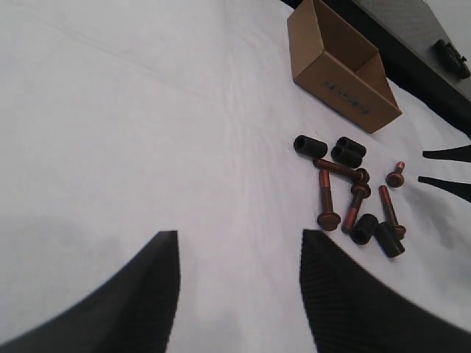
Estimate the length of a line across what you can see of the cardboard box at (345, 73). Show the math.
Actual span: about 19.9 cm
Edges: (288, 24), (396, 116)
Span in pixels = sqrt((396 - 288)^2 + (116 - 24)^2) = 142 px
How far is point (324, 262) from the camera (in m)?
0.093
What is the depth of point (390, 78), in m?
0.731
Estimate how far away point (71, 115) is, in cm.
23.3
